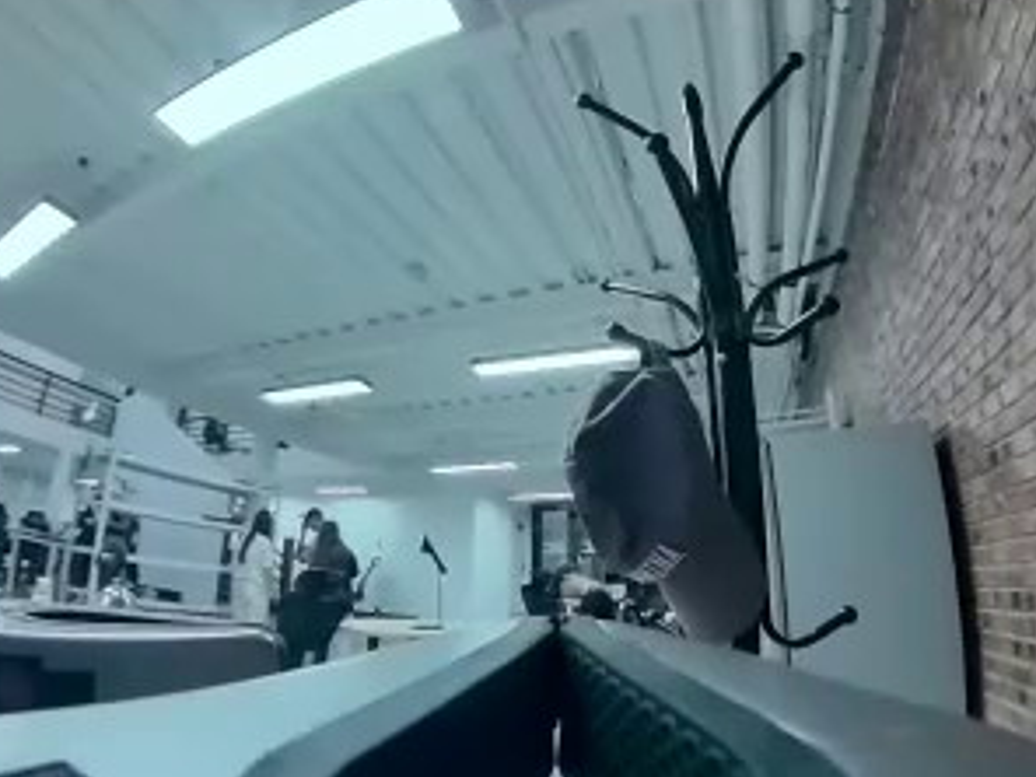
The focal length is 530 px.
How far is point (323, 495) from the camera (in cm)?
427.3
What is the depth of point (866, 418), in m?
2.330
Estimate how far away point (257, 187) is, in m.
2.464
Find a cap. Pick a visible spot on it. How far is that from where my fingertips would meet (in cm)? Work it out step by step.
Where the fingertips would meet: at (532, 588), depth ~ 10.7 cm
Cap: at (645, 484), depth ~ 46.7 cm
Ahead = object depth - fingertip depth = 46.7 - 10.7 = 36.0 cm
Right of the fingertips ~ 8.0 cm
Down from the fingertips ~ 7.9 cm
Distance = sqrt(ahead**2 + right**2 + down**2) = sqrt(36.0**2 + 8.0**2 + 7.9**2) = 37.7 cm
